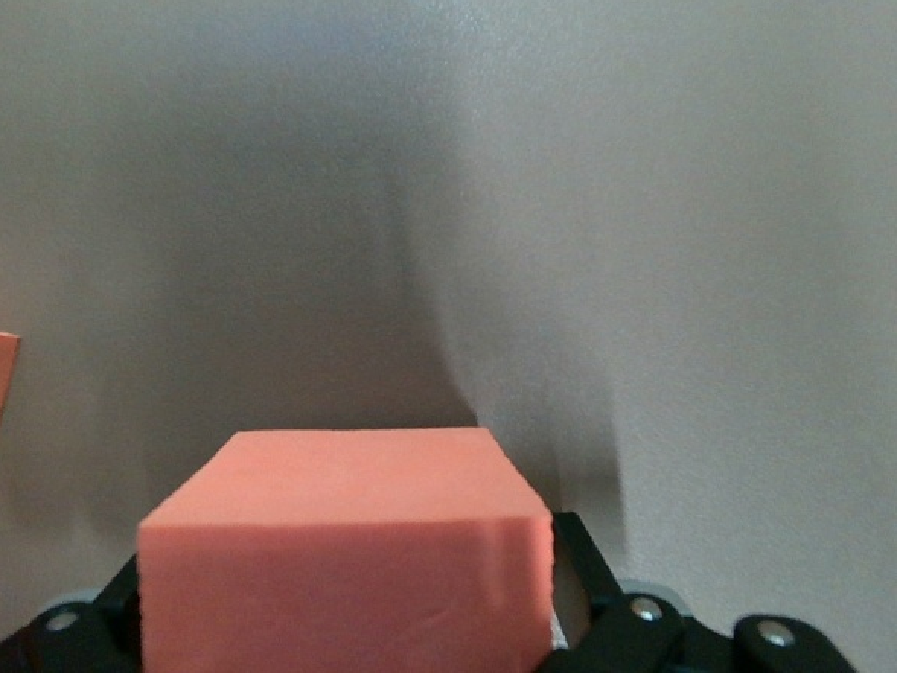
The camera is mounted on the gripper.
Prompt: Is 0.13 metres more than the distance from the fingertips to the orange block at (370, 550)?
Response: yes

